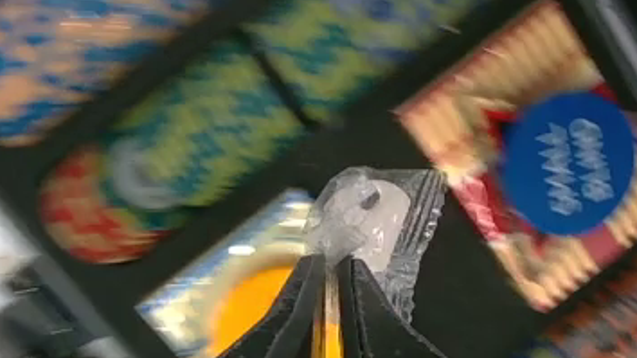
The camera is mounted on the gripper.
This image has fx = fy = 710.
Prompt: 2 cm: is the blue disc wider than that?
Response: Yes

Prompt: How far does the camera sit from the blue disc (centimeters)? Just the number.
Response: 23.3

